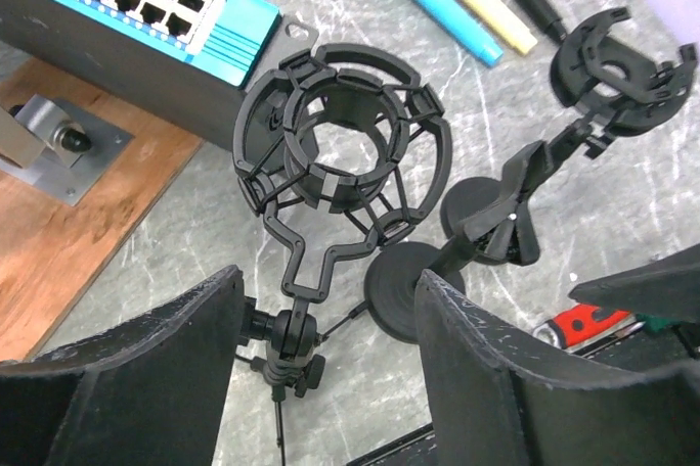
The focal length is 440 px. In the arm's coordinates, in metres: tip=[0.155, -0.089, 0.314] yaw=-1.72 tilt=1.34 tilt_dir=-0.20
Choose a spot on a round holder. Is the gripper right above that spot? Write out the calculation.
Round holder: pixel (404, 259)
Where the gripper would land: (283, 376)
Gap right in the image ≈ 0.121 m
Gap up in the image ≈ 0.123 m
Image right, in the arm's axes = (cos(yaw), sin(yaw)) = (cos(-1.72), sin(-1.72)) = (-0.149, -0.989)
Image up, in the arm's axes = (-sin(yaw), cos(yaw)) = (0.989, -0.149)
Move = gap right × image right + gap up × image up = 0.121 × (-0.149, -0.989) + 0.123 × (0.989, -0.149) = (0.104, -0.138) m
Target = tip + move = (0.155, -0.089) + (0.104, -0.138) = (0.259, -0.227) m
Length of the move = √(0.104² + (-0.138)²) = 0.173 m
Lined up (within 0.02 m)? 0.173 ≥ 0.02, so no
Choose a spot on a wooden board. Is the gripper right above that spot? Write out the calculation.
Wooden board: pixel (15, 250)
Where the gripper would land: (283, 376)
Gap right in the image ≈ -0.261 m
Gap up in the image ≈ 0.104 m
Image right, in the arm's axes = (cos(yaw), sin(yaw)) = (cos(-1.72), sin(-1.72)) = (-0.149, -0.989)
Image up, in the arm's axes = (-sin(yaw), cos(yaw)) = (0.989, -0.149)
Move = gap right × image right + gap up × image up = -0.261 × (-0.149, -0.989) + 0.104 × (0.989, -0.149) = (0.142, 0.243) m
Target = tip + move = (0.155, -0.089) + (0.142, 0.243) = (0.297, 0.154) m
Length of the move = √(0.142² + 0.243²) = 0.281 m
Lined up (within 0.02 m)? 0.281 ≥ 0.02, so no
